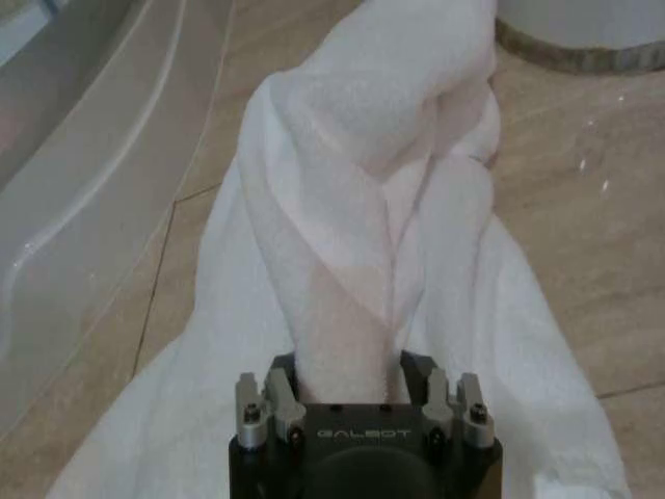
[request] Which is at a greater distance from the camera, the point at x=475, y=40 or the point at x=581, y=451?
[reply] Looks like the point at x=475, y=40.
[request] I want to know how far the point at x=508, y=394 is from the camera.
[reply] I'd estimate 21 cm.
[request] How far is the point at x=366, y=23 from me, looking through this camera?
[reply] Roughly 28 cm.
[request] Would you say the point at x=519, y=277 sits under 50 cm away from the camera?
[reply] yes
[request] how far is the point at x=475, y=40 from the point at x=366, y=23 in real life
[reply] 9 cm or so.
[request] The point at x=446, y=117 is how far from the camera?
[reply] Its depth is about 28 cm.
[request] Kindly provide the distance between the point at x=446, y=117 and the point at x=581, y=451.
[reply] Looks like 20 cm.
